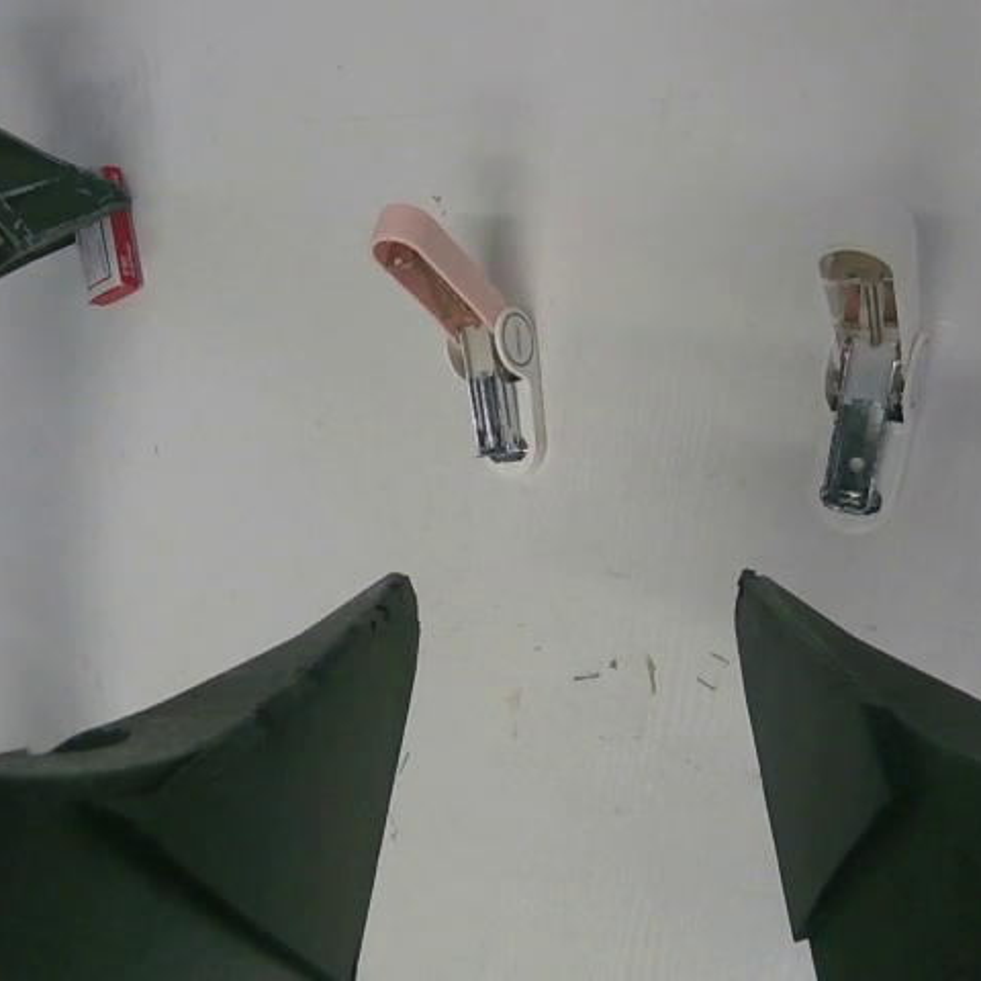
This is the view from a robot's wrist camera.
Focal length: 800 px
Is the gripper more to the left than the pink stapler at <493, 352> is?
no
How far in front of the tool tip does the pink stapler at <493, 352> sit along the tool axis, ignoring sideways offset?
~6.1 in
